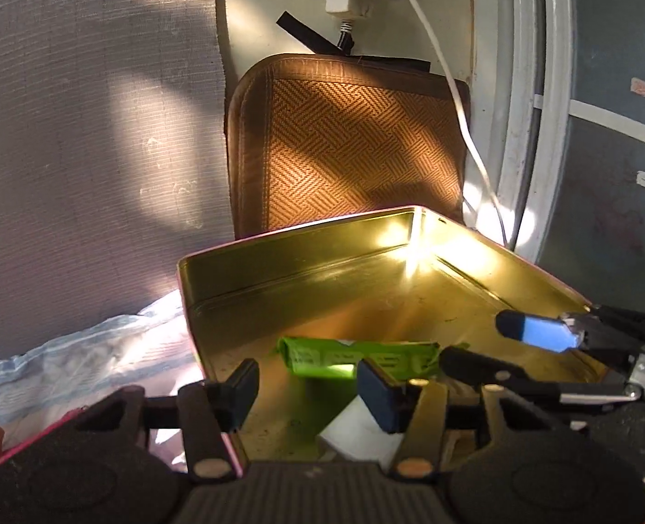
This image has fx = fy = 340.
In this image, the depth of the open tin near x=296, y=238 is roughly 0.370 m.
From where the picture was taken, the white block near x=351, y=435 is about 0.189 m away.
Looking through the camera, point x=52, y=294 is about 0.258 m away.
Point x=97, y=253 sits 0.274 m from the camera.
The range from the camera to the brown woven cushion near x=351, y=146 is 0.354 m.
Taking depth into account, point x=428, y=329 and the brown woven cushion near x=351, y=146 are 0.207 m apart.
